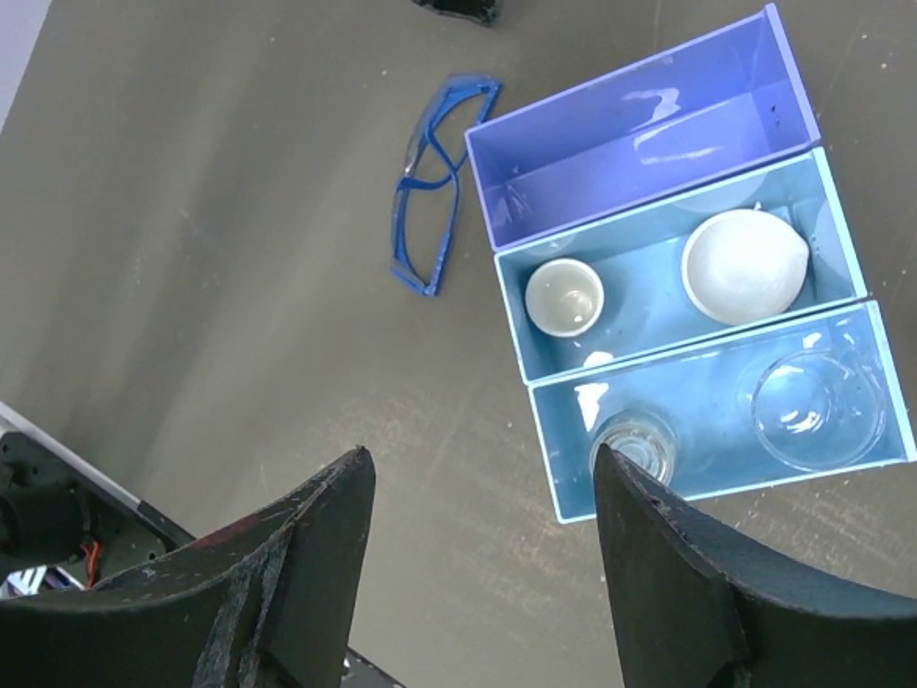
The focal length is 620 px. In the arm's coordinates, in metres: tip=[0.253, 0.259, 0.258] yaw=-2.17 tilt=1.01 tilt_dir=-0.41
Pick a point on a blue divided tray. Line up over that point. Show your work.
Blue divided tray: pixel (709, 110)
Where the gripper would land: (603, 455)
Error right in the image ≈ 0.070 m
Error up in the image ≈ 0.210 m
Image right, in the arm's axes = (cos(yaw), sin(yaw)) = (cos(-2.17), sin(-2.17)) = (-0.564, -0.826)
Image up, in the arm's axes = (-sin(yaw), cos(yaw)) = (0.826, -0.564)
Move = error right × image right + error up × image up = 0.070 × (-0.564, -0.826) + 0.210 × (0.826, -0.564) = (0.134, -0.176) m
Target = tip + move = (0.253, 0.259) + (0.134, -0.176) = (0.387, 0.083) m
Length of the move = √(0.134² + (-0.176)²) = 0.221 m
Lined up to begin with (within 0.02 m)? 0.221 ≥ 0.02, so no
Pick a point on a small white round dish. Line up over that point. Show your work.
Small white round dish: pixel (744, 265)
Where the gripper would land: (603, 455)
Error right in the image ≈ 0.083 m
Error up in the image ≈ 0.107 m
Image right, in the arm's axes = (cos(yaw), sin(yaw)) = (cos(-2.17), sin(-2.17)) = (-0.564, -0.826)
Image up, in the arm's axes = (-sin(yaw), cos(yaw)) = (0.826, -0.564)
Move = error right × image right + error up × image up = 0.083 × (-0.564, -0.826) + 0.107 × (0.826, -0.564) = (0.042, -0.129) m
Target = tip + move = (0.253, 0.259) + (0.042, -0.129) = (0.295, 0.130) m
Length of the move = √(0.042² + (-0.129)²) = 0.136 m
Lined up to begin with (within 0.02 m)? 0.136 ≥ 0.02, so no
